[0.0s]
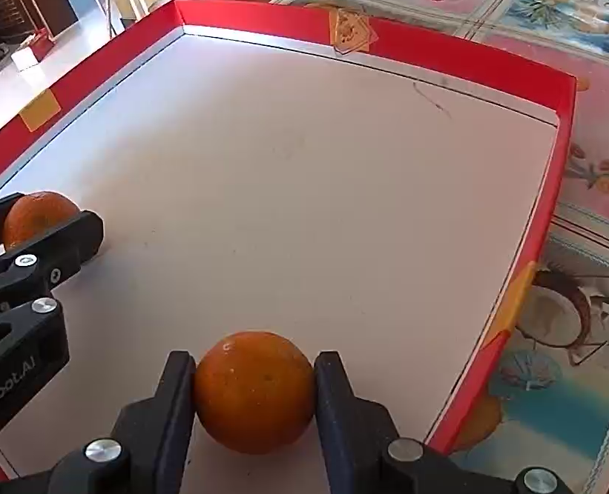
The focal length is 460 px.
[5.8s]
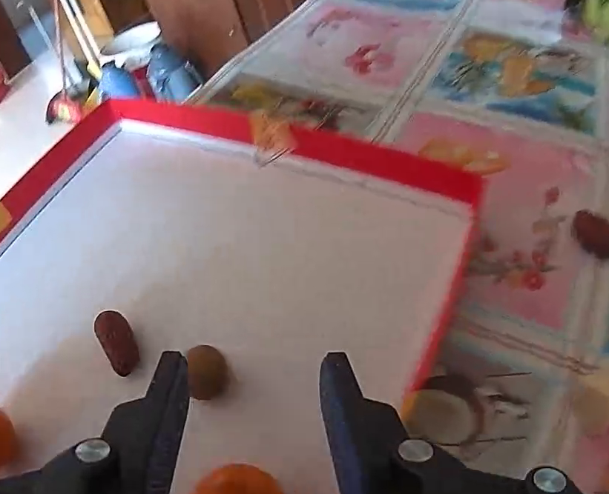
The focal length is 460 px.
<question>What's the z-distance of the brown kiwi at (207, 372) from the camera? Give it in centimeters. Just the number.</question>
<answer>17.3</answer>
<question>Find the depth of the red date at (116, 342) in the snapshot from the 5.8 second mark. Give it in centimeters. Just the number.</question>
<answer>18.3</answer>
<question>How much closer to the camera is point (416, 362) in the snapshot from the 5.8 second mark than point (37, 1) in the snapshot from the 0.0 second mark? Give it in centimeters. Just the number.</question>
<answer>243.7</answer>
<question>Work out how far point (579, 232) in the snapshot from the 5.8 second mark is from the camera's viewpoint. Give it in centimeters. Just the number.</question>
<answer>19.8</answer>
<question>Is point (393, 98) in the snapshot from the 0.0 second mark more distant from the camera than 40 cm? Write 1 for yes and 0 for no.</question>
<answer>0</answer>
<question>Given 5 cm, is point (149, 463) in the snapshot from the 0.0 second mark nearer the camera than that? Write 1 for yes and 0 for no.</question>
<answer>0</answer>
